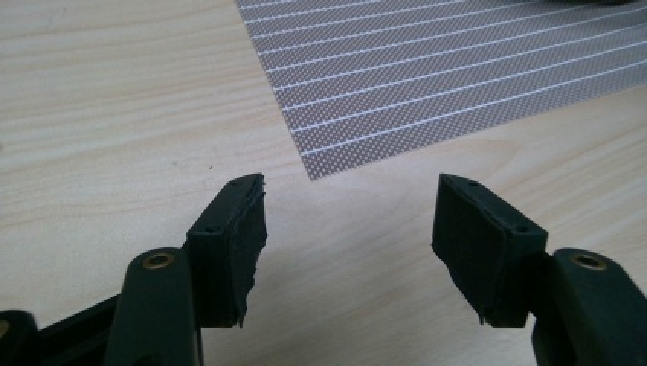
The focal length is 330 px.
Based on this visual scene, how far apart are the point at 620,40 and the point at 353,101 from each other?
166 millimetres

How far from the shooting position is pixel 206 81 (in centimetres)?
15.3

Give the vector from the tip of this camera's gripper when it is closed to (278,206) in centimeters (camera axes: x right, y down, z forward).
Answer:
(-2.7, 0.1, 1.2)

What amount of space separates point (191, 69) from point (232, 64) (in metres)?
0.019

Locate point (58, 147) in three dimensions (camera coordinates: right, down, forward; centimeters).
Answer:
(-10.6, -1.5, 13.2)

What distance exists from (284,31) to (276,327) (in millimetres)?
143

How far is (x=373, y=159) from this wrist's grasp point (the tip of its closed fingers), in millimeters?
32

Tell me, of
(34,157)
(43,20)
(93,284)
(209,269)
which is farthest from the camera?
(43,20)

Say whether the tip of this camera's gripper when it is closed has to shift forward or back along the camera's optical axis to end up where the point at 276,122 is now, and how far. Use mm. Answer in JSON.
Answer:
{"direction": "forward", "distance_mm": 31}

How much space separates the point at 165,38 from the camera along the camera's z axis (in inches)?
6.52

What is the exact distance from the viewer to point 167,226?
0.391 ft

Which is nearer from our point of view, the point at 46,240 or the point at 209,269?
the point at 209,269

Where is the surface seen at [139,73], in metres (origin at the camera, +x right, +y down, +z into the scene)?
(-0.086, -0.051, 0.153)

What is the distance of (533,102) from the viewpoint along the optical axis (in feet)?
0.525

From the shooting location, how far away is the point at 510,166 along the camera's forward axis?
14.1 centimetres

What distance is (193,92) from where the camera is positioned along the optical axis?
15.0 cm

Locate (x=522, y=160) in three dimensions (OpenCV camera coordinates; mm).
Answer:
(86, -10, 143)

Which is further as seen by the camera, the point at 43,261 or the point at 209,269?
the point at 43,261

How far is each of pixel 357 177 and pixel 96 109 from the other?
0.381ft

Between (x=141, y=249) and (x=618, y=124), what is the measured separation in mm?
215

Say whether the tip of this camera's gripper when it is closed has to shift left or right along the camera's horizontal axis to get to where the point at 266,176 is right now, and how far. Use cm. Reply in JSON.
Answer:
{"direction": "left", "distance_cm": 3.2}

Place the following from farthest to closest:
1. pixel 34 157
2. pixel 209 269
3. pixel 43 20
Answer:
pixel 43 20 > pixel 34 157 > pixel 209 269

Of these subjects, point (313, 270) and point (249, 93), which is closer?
point (313, 270)

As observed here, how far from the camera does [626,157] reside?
0.485ft

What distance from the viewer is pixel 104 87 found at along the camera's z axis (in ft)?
0.486

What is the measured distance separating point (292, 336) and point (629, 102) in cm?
19.5

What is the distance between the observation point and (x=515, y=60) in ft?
0.572
